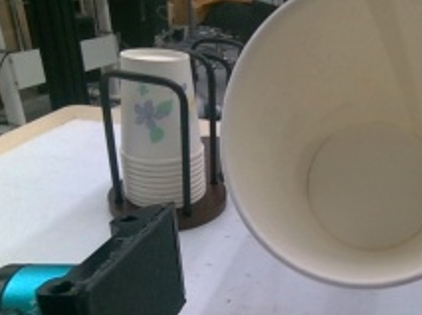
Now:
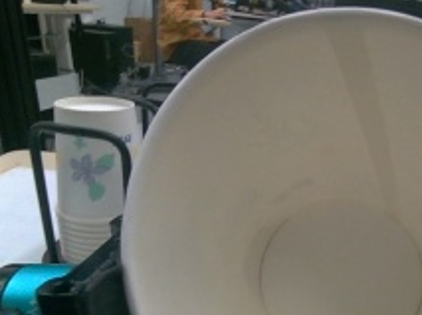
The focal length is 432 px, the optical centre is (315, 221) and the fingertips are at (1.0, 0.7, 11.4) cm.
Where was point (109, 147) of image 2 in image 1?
[170, 94]
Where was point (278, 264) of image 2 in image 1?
[323, 172]
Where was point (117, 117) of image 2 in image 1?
[176, 67]
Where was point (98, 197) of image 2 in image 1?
[158, 139]
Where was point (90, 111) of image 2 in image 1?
[152, 61]
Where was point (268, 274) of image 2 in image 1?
[314, 180]
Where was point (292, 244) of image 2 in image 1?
[339, 158]
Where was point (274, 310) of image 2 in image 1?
[318, 208]
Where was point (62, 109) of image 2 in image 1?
[128, 59]
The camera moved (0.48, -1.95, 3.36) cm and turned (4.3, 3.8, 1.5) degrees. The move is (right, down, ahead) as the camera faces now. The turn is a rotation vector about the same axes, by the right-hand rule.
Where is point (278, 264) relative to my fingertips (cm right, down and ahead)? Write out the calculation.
Same point in image 1: (323, 172)
Lens distortion: small
Corrected for the turn = (323, 172) rotated by (-4.3, -3.8, -1.5) degrees = (294, 205)
Shift in y = 205 - 264 = -59 px
Pixels from centre = 205 - 221 = -16 px
Depth = (focal length × move down - pixels from centre × move ahead) / shift = (432 × (-1.95) - (-16) × 3.36) / (-59) = (-842.4 - (-53.76)) / (-59) = -788.64 / (-59) = 13.4 cm
Right of the camera = (x - centre x) × depth / focal length = (278 - 315) × 13.4 / 432 = -1.1 cm
Down from the camera = (y - centre y) × depth / focal length = (264 - 221) × 13.4 / 432 = 1.3 cm
Offset = (right, down, depth) - fingertips = (-1.1, 1.3, 13.4) - (1.0, 0.7, 11.4) = (-2.1, 0.6, 2.0) cm
Between the fingers? no
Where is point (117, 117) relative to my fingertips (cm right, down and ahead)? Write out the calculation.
Same point in image 1: (176, 67)
Lens distortion: small
Corrected for the turn = (176, 67) rotated by (-4.3, -3.8, -1.5) degrees = (144, 103)
Shift in x = 144 - 117 = 27 px
Pixels from centre = 144 - 315 = -171 px
Depth = (focal length × move right - pixels from centre × move ahead) / shift = (432 × 0.48 - (-171) × 3.36) / 27 = (207.36 - (-574.56)) / 27 = 781.92 / 27 = 29.0 cm
Right of the camera = (x - centre x) × depth / focal length = (117 - 315) × 29.0 / 432 = -13.3 cm
Down from the camera = (y - centre y) × depth / focal length = (117 - 221) × 29.0 / 432 = -7.0 cm
Offset = (right, down, depth) - fingertips = (-13.3, -7.0, 29.0) - (1.0, 0.7, 11.4) = (-14.3, -7.7, 17.6) cm
Between the fingers? no
